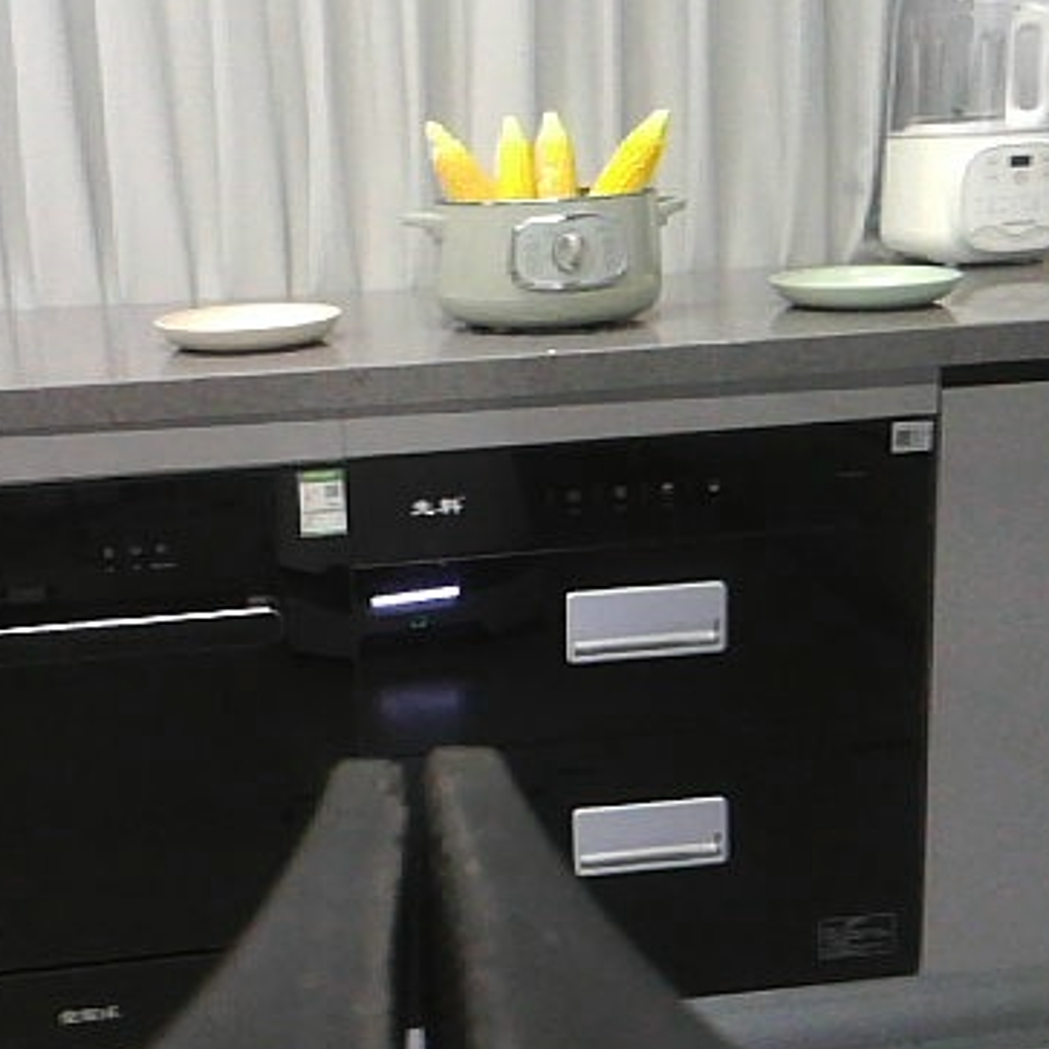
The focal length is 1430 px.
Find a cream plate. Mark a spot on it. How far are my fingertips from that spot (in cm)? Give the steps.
Where the fingertips would meet: at (413, 853), depth ~ 12.0 cm
Cream plate: at (247, 325), depth ~ 151.5 cm
Forward = object depth - fingertip depth = 151.5 - 12.0 = 139.5 cm
Right of the fingertips ~ -17.3 cm
Down from the fingertips ~ -21.3 cm
Total distance = sqrt(forward**2 + right**2 + down**2) = sqrt(139.5**2 + (-17.3)**2 + (-21.3)**2) = 142.2 cm
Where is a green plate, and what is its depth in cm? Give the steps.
Pixel: (865, 287)
Edges: (773, 287), (955, 287)
Size in the image = 955 - 773 = 182 px
Physical size ~ 18.2 cm
Depth = focal length * physical size / size in the image = 1430 * 18.2 / 182 = 143.0 cm
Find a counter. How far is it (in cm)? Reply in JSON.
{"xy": [385, 380], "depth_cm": 132.5}
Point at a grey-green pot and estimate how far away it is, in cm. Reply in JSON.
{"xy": [536, 264], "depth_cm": 140.6}
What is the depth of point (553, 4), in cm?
187.8
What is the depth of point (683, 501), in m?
1.396
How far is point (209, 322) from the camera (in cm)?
153.2
